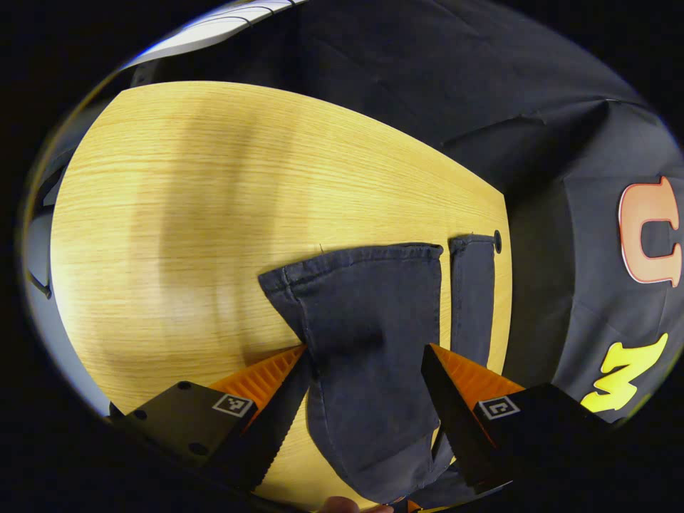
> Hey, which is nearer the camera, the spot at (251, 235) or the spot at (529, 223)?
the spot at (251, 235)
> How far is the spot at (505, 218) from where the picture was taken?
47.6 centimetres
> Distance of the spot at (533, 374) from the lens?
39.2 centimetres
> Say the depth of the spot at (341, 340).
15.4 centimetres
> Say the depth of the spot at (499, 300).
40.2 centimetres
> What is the Euclidean distance between the spot at (341, 340) and the spot at (251, 235)?
10.2 centimetres
